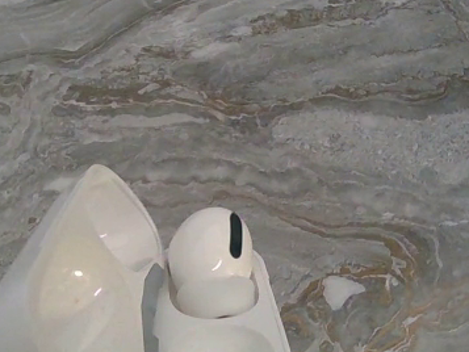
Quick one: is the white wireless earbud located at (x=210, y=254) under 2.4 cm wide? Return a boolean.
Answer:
True
